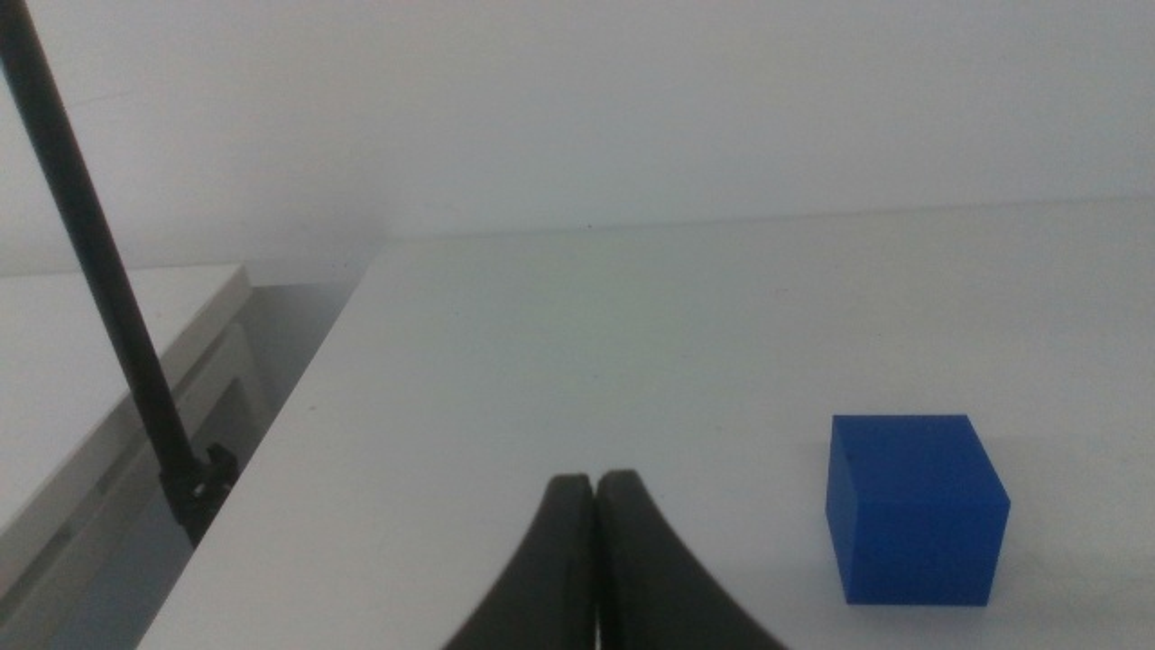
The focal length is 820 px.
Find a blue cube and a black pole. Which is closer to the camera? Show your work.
Blue cube: pixel (915, 495), depth ≈ 28.1 cm
Black pole: pixel (194, 481), depth ≈ 46.9 cm
Comparison: 28.1 < 46.9
Closer to the camera: blue cube
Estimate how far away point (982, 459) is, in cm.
29.2
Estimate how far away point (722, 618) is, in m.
0.078
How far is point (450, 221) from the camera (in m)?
0.628
